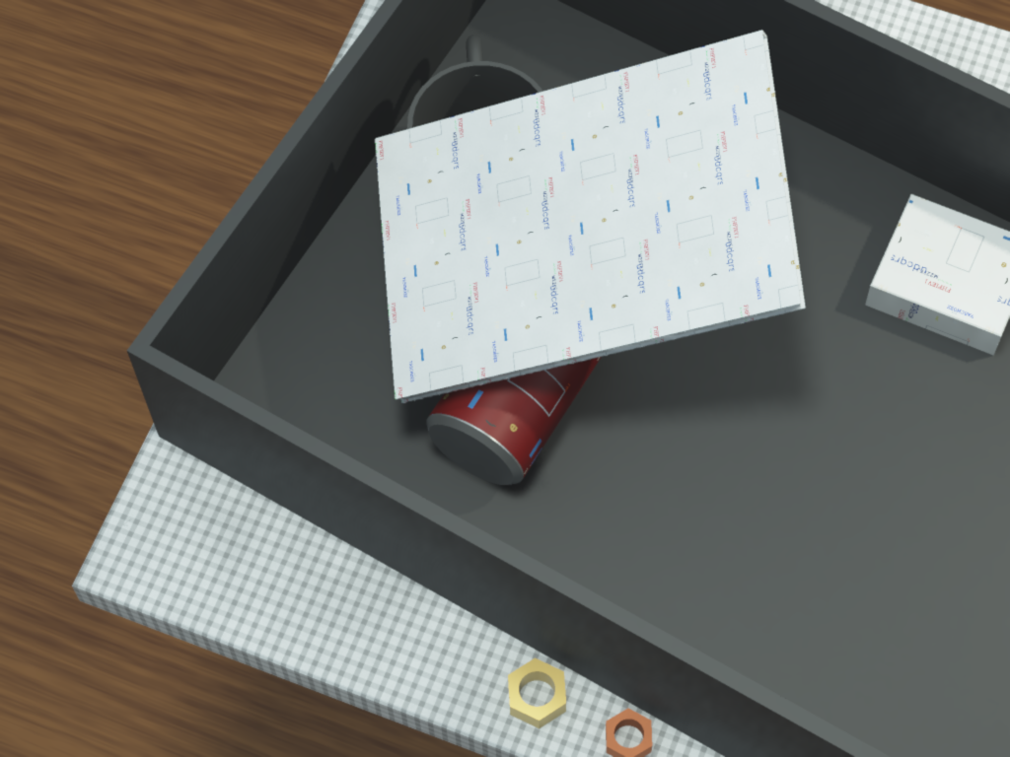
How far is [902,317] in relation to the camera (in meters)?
1.453

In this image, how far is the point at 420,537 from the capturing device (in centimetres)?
131.6

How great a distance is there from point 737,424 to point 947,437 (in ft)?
0.412

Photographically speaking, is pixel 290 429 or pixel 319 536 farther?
pixel 319 536

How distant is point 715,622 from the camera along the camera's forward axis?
54.16 inches

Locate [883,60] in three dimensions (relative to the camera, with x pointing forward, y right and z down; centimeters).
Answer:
(141.3, 22.5, -18.9)

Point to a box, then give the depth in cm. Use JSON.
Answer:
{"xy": [946, 275], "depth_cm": 143.8}

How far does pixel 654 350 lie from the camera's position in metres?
1.450

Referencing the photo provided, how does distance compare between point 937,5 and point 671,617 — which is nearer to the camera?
point 671,617

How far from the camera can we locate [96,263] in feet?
7.674

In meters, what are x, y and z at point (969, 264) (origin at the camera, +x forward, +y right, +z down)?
(1.441, 0.281, -0.069)

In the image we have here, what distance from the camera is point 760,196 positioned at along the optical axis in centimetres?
130.8

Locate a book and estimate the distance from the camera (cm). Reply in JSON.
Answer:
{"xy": [587, 220], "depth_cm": 134.8}

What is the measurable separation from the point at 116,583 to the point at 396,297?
236 millimetres

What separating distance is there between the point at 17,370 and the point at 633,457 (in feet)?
3.380

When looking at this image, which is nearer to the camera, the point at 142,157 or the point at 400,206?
the point at 400,206

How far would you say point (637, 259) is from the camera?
1328 millimetres

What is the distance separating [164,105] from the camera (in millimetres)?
2415

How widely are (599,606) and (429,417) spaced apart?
185mm
